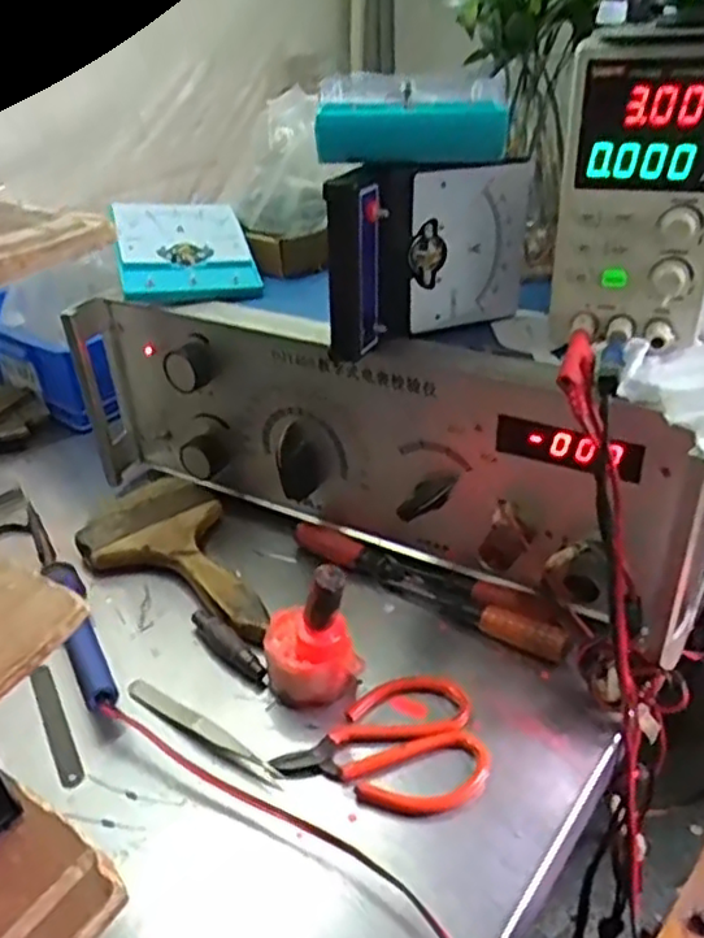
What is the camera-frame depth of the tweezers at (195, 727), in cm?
40.2
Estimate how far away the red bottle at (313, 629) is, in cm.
41.1
